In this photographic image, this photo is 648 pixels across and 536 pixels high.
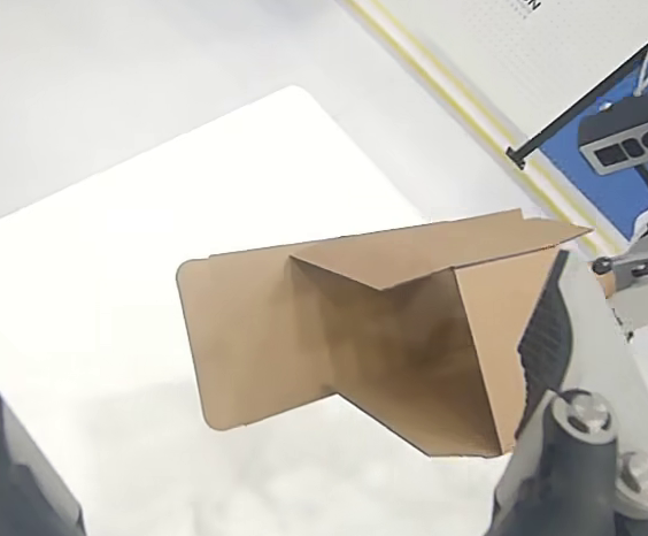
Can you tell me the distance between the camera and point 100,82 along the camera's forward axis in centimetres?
144.2

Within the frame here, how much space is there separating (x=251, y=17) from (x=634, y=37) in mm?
1862

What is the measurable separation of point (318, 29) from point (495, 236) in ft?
8.40

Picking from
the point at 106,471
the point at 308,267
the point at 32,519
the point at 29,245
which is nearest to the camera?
the point at 32,519

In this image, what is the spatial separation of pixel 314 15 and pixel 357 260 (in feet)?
8.81

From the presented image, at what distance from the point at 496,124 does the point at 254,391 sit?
10.536 ft

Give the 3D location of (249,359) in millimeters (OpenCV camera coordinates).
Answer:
(-33, 41, 247)

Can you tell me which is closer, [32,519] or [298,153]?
[32,519]

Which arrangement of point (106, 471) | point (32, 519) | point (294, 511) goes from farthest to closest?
point (294, 511)
point (106, 471)
point (32, 519)

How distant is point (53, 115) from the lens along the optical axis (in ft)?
4.20

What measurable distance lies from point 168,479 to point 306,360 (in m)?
0.20

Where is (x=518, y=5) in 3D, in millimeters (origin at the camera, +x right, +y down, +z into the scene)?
(1004, -1348, 2789)

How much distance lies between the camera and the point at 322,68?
2.36 meters

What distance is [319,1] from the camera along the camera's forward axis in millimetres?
2786

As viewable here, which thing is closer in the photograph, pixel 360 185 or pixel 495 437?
pixel 495 437

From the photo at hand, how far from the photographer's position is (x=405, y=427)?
0.815 ft

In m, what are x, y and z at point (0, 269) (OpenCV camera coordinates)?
(-0.233, 0.002, 0.379)

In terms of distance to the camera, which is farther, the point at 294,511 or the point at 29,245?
the point at 294,511

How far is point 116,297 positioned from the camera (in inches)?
17.01

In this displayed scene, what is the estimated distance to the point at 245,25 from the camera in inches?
83.82

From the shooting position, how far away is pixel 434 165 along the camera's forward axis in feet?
8.29

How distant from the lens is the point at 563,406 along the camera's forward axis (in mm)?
88

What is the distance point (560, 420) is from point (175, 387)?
382 mm
